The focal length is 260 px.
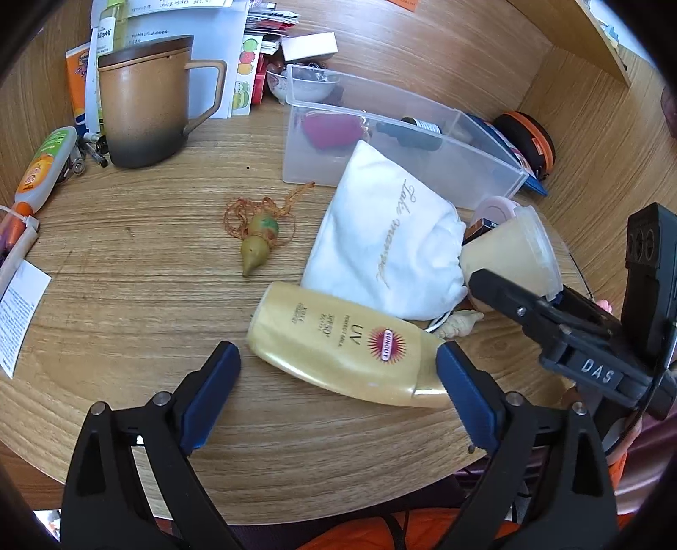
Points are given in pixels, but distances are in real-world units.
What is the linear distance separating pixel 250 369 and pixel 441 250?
0.13 m

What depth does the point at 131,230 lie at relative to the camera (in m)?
0.14

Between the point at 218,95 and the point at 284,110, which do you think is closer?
the point at 218,95

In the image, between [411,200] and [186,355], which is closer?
[186,355]

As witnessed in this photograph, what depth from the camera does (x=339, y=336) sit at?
108 millimetres

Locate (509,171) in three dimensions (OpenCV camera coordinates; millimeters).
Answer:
(174, -104, 207)

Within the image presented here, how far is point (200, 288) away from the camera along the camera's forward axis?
134mm

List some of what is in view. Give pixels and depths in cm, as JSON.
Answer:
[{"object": "sunscreen tube", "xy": [343, 343], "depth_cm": 10.6}, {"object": "wooden tabletop", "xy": [127, 296], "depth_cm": 11.5}]

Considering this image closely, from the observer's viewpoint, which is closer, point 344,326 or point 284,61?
point 344,326

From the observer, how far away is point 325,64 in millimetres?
317

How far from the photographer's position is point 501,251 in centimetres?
13.6

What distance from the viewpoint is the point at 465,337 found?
0.539 feet

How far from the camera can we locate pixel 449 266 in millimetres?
153

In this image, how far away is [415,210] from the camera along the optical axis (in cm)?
15.5

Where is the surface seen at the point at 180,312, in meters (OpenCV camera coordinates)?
(-0.086, 0.021, 0.122)

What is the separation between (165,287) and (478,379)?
6.31 inches

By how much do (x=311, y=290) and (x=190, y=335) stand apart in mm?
69

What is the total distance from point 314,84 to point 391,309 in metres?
0.29
